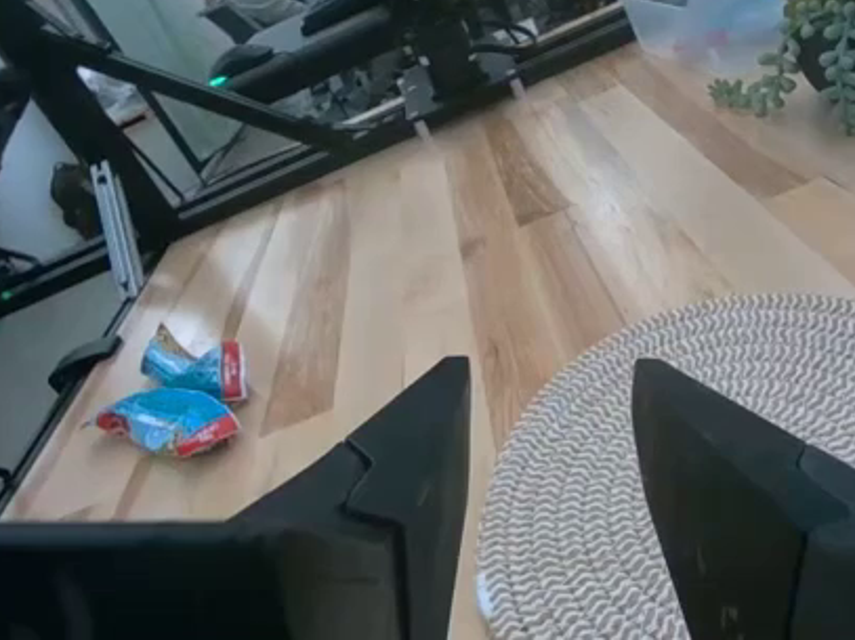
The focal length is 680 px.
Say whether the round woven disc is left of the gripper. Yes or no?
No.
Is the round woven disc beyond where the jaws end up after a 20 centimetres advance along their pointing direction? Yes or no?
No.
